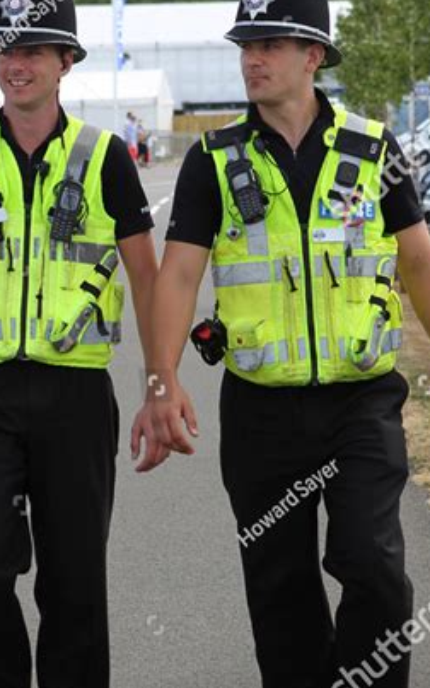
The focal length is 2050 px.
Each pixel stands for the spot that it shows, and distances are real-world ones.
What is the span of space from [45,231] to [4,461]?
0.59 m

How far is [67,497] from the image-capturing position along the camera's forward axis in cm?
525

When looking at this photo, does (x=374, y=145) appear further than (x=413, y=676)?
No

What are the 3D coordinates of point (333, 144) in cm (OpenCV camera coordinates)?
(30, -50, 517)

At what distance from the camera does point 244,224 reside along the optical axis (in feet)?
16.8

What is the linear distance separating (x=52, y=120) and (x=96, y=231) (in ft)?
1.04

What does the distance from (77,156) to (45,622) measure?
123 centimetres

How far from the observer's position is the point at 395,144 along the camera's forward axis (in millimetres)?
5242

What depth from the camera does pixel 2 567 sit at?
16.9ft

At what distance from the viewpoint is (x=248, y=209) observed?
16.7ft

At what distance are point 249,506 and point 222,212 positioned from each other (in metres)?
0.76

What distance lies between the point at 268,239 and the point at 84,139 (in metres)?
0.56

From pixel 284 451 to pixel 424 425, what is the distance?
7.28 meters

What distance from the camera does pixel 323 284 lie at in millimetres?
5141

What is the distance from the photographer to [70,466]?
17.1 ft

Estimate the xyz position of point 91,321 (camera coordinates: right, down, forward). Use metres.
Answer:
(-0.31, -0.06, 5.17)

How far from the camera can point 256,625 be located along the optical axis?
5.38 meters

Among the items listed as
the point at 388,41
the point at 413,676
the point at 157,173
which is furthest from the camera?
the point at 157,173

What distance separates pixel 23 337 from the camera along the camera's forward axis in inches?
201

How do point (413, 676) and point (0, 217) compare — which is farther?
point (413, 676)

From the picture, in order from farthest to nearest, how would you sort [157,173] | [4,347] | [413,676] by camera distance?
1. [157,173]
2. [413,676]
3. [4,347]

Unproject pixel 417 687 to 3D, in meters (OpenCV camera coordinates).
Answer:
(0.64, 1.09, 6.47)

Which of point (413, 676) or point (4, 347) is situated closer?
point (4, 347)
